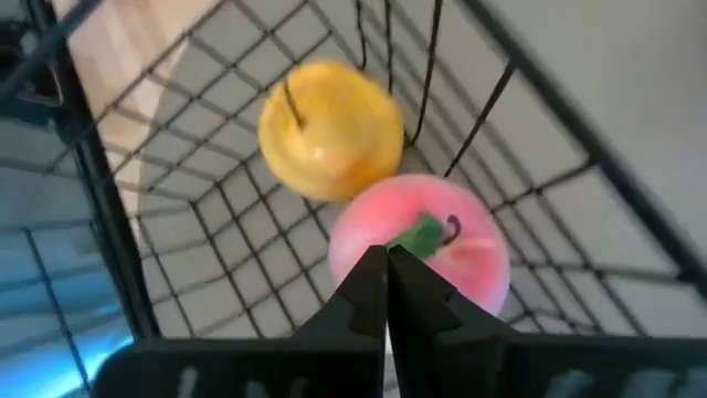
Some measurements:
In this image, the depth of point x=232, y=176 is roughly 251 millimeters.
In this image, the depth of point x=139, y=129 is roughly 282 millimeters.
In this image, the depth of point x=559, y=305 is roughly 179 millimeters.
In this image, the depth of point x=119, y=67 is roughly 292 millimeters.
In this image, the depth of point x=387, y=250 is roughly 95 millimeters.
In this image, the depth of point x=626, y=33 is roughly 174 millimeters.
